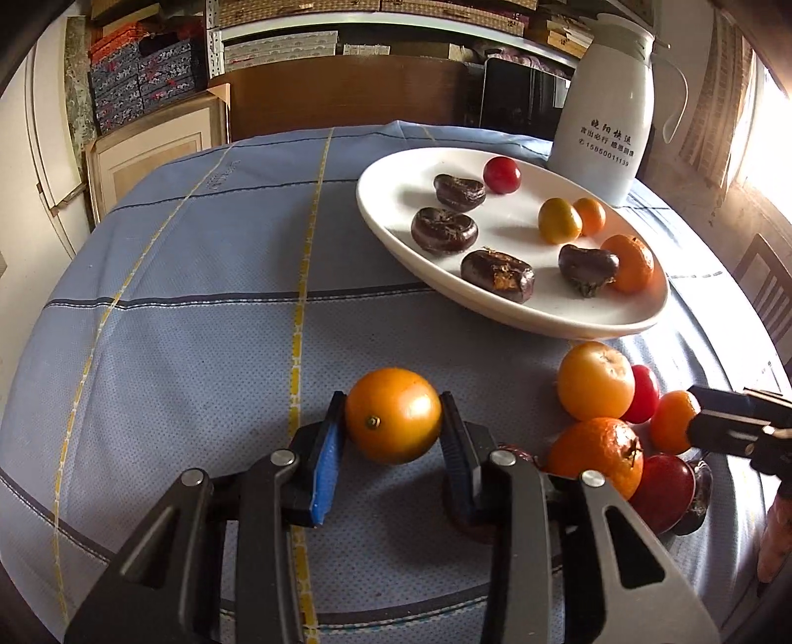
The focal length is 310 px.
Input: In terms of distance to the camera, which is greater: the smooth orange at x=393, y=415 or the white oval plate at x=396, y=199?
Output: white oval plate
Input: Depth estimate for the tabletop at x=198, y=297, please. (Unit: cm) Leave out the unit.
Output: 16.8
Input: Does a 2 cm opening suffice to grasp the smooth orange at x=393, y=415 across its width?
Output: no
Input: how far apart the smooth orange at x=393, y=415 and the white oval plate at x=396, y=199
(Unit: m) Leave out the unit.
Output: 0.180
